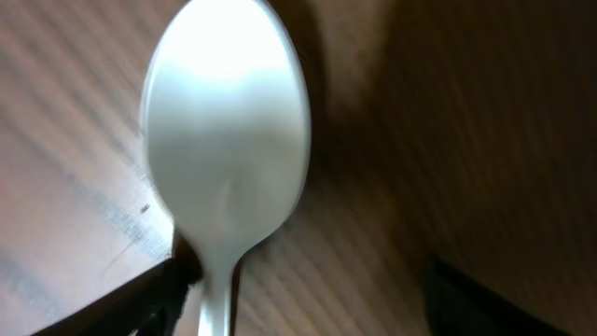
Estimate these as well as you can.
Given the wrist camera frame, should the end effector be moved up or down to point directly at the spoon near [227, 122]?
Answer:
Up
For alignment with the spoon near [227, 122], is a left correction of the hand required?
Answer:
Yes
